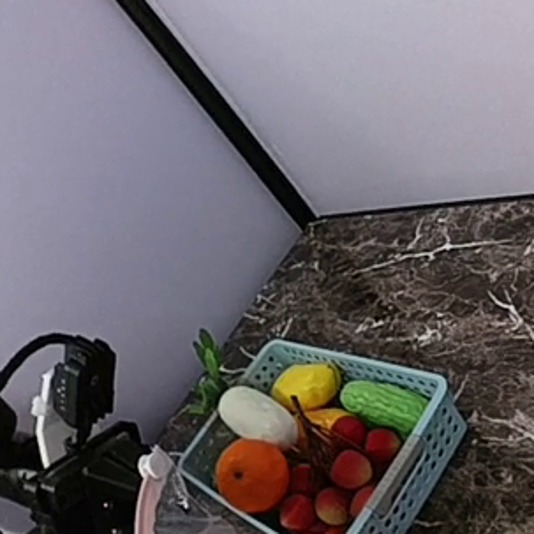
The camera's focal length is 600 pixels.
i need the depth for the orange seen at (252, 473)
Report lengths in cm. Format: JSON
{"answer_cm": 55.4}
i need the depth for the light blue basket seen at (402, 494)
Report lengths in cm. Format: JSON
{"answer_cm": 52.1}
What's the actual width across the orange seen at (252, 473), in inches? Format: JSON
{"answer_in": 2.8}
